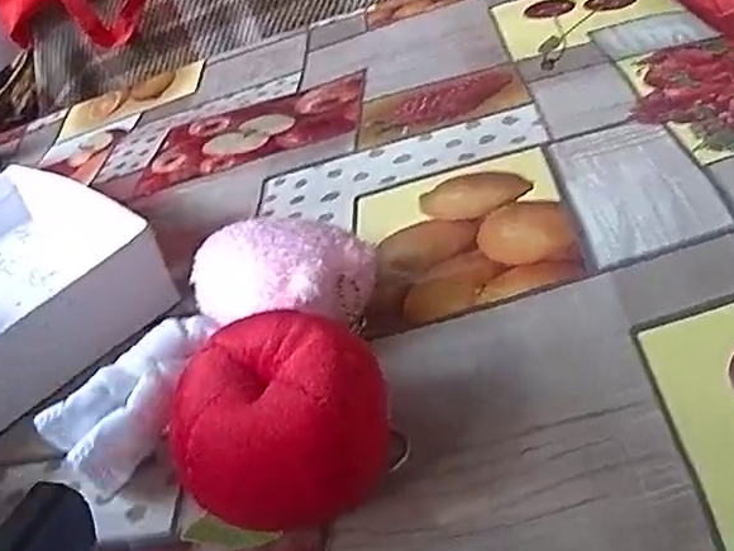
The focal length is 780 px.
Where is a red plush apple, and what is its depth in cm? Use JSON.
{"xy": [276, 423], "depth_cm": 20.1}
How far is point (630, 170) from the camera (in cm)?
33.7
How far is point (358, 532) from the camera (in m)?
0.213
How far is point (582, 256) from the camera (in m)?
0.296
